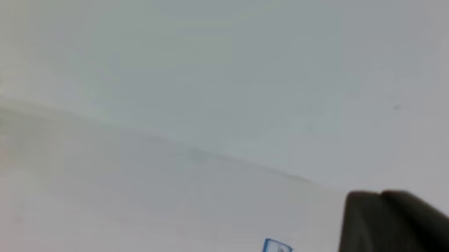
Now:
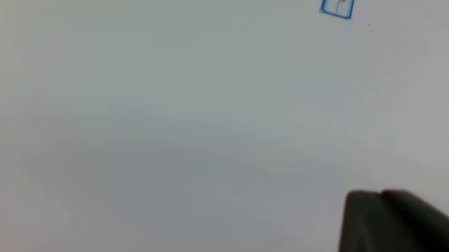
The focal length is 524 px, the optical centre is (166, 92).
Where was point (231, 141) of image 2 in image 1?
out of view
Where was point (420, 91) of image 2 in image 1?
out of view
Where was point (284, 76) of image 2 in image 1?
out of view
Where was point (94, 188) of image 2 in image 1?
out of view
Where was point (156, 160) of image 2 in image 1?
out of view
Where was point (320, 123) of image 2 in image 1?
out of view
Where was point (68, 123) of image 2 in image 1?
out of view
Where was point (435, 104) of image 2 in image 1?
out of view
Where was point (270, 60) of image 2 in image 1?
out of view
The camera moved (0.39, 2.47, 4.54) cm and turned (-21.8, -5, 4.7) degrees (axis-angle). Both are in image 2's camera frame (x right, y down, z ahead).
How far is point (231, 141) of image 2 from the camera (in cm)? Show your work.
In image 1: out of view, so can't triangulate
Depth by eye ≈ 33.1 cm
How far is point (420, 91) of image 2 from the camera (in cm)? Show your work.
In image 1: out of view, so can't triangulate
Depth by eye ≈ 39.1 cm
